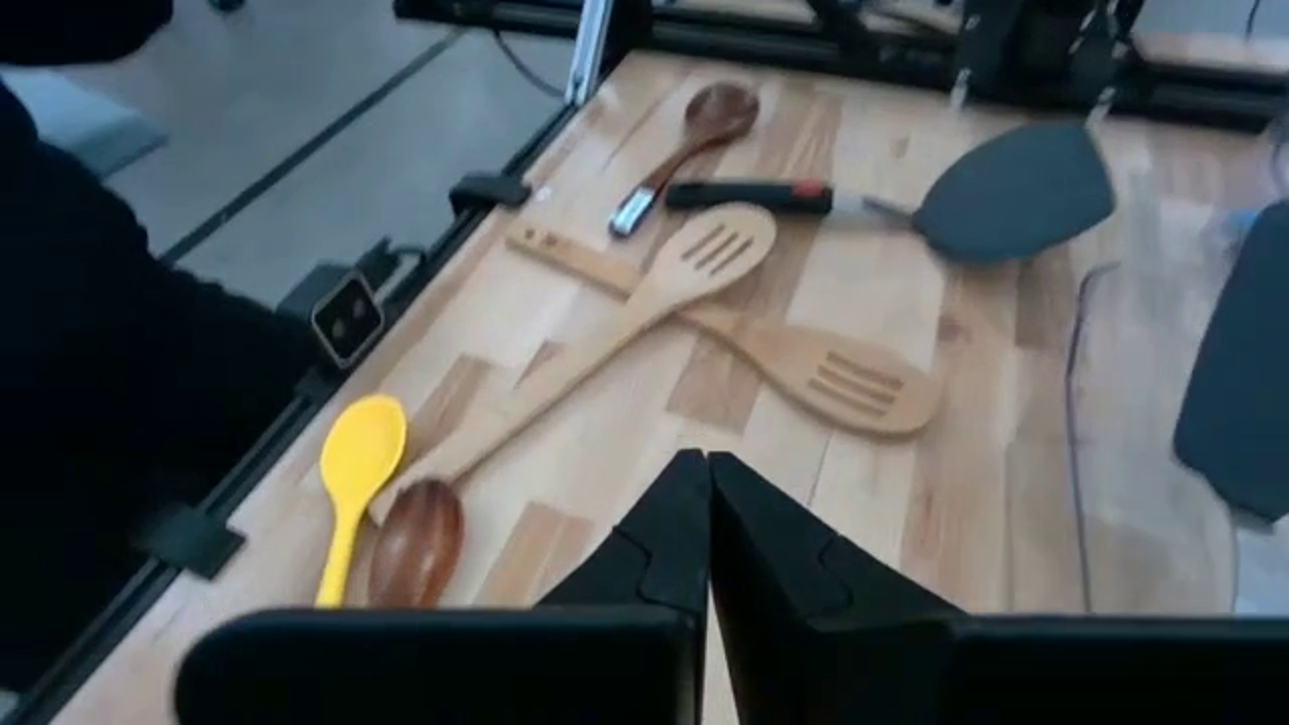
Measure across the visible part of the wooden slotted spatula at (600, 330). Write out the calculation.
Actual span ≈ 27.9 cm
Opposite edges: (398, 475), (765, 213)
Apparent span = √((765 - 398)² + (475 - 213)²) = 451 px
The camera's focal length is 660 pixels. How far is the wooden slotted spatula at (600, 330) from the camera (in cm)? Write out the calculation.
Depth = focal length × actual span / apparent span = 660 × 27.9 / 451 = 40.8 cm
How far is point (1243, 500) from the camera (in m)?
0.26
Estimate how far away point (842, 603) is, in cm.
5.9
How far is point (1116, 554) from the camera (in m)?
0.30
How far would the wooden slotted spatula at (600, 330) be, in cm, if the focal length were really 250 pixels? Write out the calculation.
Depth = focal length × actual span / apparent span = 250 × 27.9 / 451 = 15.5 cm
